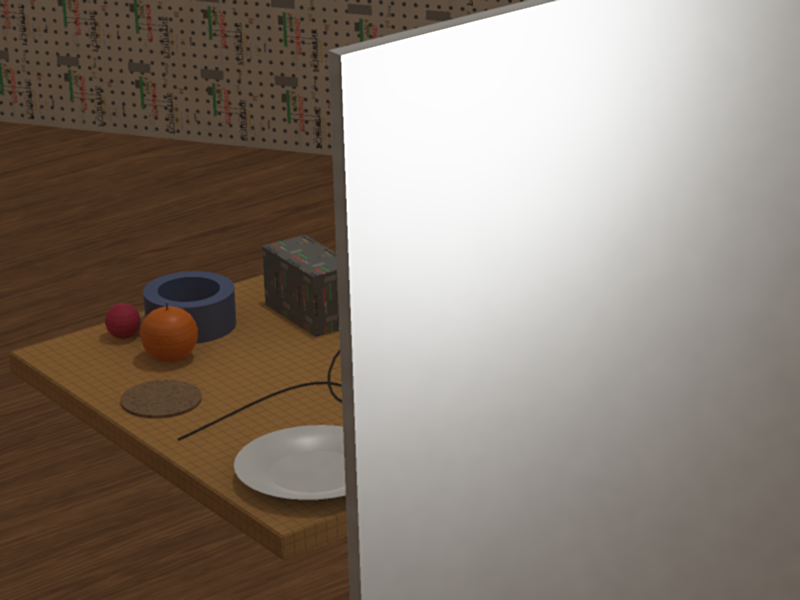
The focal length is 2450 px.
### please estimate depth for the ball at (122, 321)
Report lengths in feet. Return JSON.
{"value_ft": 9.6}

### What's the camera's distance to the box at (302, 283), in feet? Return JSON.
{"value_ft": 9.6}

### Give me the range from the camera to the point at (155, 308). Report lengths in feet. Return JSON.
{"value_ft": 9.6}

